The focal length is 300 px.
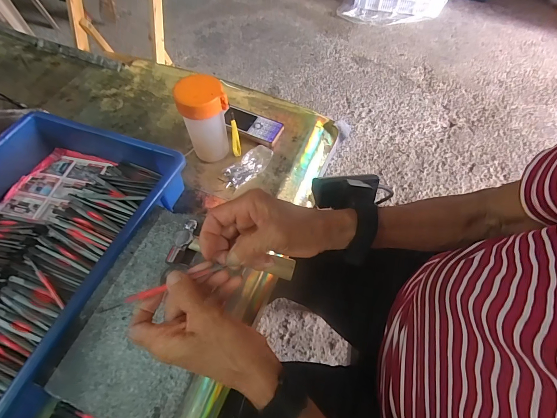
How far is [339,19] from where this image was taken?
1848 mm

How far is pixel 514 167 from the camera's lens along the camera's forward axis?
1.197 m

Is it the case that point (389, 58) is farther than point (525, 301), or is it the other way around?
point (389, 58)

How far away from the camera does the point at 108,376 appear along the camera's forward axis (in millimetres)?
306

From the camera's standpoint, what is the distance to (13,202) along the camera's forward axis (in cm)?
47.1

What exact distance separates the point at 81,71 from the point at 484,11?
90.31 inches

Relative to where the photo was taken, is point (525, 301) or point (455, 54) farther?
point (455, 54)

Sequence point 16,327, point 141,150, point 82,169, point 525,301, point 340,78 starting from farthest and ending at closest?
1. point 340,78
2. point 82,169
3. point 141,150
4. point 16,327
5. point 525,301

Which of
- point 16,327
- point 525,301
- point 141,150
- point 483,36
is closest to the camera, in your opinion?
point 525,301

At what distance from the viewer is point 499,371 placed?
206mm

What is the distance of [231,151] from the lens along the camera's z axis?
1.758ft

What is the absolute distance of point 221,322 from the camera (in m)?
0.222

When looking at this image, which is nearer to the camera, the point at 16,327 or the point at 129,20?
the point at 16,327

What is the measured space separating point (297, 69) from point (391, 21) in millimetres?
759

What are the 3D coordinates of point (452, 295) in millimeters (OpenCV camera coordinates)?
(151, 75, 262)

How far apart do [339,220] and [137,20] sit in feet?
6.872

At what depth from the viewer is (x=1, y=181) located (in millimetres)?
470

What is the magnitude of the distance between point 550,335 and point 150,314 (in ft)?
0.921

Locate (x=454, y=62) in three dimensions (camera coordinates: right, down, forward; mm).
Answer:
(923, -771, 1588)

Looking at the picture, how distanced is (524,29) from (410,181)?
4.556 ft

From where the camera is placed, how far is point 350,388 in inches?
16.66

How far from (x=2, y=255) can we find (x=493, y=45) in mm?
2219

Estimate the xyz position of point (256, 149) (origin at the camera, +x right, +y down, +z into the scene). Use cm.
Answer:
(-3.9, -10.5, 53.6)
